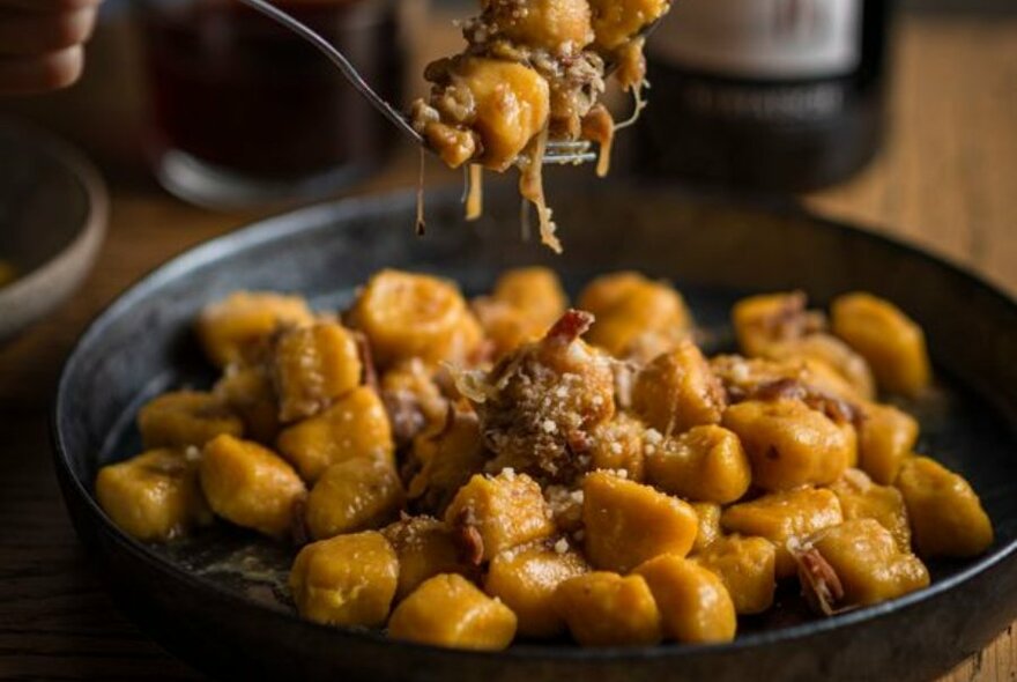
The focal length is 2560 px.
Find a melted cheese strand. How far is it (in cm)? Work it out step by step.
Pixel: (537, 190)
Edge pixels: (533, 141), (551, 250)
Size in the image = √((551 − 533)² + (250 − 141)²) = 110 px
Physical size ≈ 2.5 cm
Depth = focal length × physical size ÷ size in the image = 2560 × 2.5 ÷ 110 = 58.2 cm
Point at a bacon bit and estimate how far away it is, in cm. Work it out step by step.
Pixel: (809, 399)
Edge pixels: (728, 392), (862, 415)
Size in the image = √((862 − 728)² + (415 − 392)²) = 136 px
Physical size ≈ 3.3 cm
Depth = focal length × physical size ÷ size in the image = 2560 × 3.3 ÷ 136 = 62.1 cm
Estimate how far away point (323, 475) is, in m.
0.608
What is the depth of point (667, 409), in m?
0.599
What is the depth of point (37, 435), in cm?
68.5
